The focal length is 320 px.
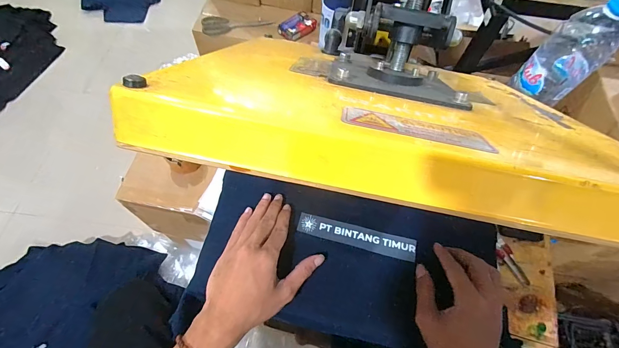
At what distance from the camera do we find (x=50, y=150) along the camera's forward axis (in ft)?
6.001

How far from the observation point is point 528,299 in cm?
53.9

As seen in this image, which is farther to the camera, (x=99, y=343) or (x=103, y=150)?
(x=103, y=150)

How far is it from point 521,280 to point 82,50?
1.993m

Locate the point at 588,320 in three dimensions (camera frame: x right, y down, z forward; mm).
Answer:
(692, 362, 788)

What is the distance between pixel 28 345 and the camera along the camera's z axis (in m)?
0.936

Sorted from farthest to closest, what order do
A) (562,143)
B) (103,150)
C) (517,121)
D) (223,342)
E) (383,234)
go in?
1. (103,150)
2. (383,234)
3. (223,342)
4. (517,121)
5. (562,143)

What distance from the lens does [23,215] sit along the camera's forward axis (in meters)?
1.805

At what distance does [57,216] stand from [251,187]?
7.108 ft

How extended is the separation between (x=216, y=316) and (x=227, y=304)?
0.65 inches

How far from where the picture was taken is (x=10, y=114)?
1.490 metres

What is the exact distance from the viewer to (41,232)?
194.4 cm

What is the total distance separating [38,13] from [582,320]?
2363mm

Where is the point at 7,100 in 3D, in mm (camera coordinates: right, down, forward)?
(-1362, -331, 1446)

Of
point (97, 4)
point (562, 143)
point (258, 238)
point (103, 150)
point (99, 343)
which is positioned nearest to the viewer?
point (562, 143)

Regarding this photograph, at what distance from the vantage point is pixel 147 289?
1.127 meters

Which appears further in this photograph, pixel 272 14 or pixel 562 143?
pixel 272 14

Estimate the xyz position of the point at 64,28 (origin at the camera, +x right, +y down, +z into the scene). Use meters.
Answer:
(-1.196, -0.708, 1.566)

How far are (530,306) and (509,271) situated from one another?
0.061 metres

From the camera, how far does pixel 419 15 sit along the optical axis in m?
0.296

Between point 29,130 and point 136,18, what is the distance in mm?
796

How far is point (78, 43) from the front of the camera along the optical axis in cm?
158.0
